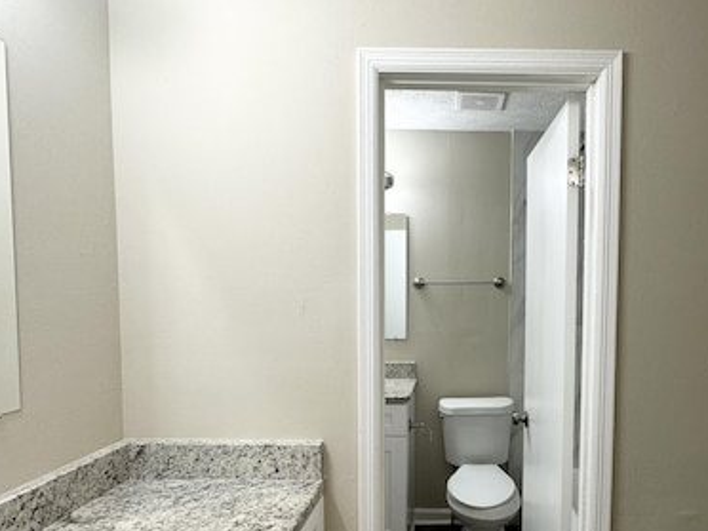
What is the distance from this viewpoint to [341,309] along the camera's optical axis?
4.55 feet

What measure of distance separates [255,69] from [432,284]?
171 cm

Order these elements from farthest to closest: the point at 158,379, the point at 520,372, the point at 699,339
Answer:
the point at 520,372 > the point at 158,379 > the point at 699,339

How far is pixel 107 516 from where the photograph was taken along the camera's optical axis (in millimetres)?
1177

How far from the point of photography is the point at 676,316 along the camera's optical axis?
1.22 meters

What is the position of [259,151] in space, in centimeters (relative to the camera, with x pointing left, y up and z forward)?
(23, 30, 145)

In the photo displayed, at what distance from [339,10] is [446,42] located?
294mm

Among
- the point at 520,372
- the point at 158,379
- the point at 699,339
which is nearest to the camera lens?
the point at 699,339

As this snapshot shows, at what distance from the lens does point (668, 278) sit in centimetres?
123

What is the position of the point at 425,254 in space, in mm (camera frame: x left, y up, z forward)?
(-446, 57, 2920)

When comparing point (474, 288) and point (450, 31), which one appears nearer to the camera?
point (450, 31)

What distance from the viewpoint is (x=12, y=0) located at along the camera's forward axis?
1264mm

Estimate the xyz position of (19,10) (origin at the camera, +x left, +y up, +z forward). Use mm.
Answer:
(679, 521, 1278)

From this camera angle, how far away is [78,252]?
137 centimetres

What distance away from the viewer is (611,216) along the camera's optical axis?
1.26 m

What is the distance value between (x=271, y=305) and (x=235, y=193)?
32cm

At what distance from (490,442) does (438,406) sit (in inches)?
14.8

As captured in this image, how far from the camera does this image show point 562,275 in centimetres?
142

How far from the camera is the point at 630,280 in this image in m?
1.25

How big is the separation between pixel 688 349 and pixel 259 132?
52.2 inches

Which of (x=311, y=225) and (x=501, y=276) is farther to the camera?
(x=501, y=276)

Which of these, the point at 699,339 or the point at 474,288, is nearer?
the point at 699,339

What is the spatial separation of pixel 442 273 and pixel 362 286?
1.60 m
